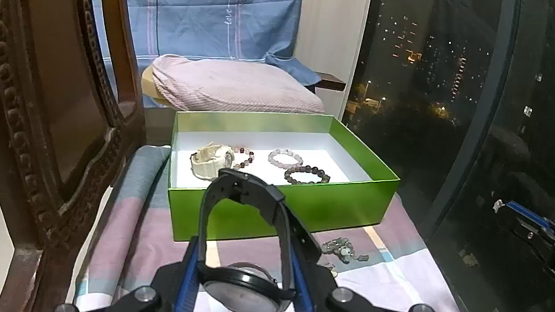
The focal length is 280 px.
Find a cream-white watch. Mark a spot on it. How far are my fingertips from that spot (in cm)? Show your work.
Where the fingertips would meet: at (241, 245), depth ≈ 13.1 cm
Cream-white watch: at (211, 158), depth ≈ 39.6 cm
Forward = object depth - fingertip depth = 39.6 - 13.1 = 26.5 cm
Right of the fingertips ≈ -4.4 cm
Down from the fingertips ≈ -5.6 cm
Straight-line distance = √(forward² + right² + down²) = √(26.5² + (-4.4)² + (-5.6)²) = 27.4 cm
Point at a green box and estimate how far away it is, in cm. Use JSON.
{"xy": [335, 205], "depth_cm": 30.1}
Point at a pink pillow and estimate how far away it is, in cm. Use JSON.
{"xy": [208, 84], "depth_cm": 52.6}
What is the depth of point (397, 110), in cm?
99.5
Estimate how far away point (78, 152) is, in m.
0.21
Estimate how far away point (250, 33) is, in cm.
101.3
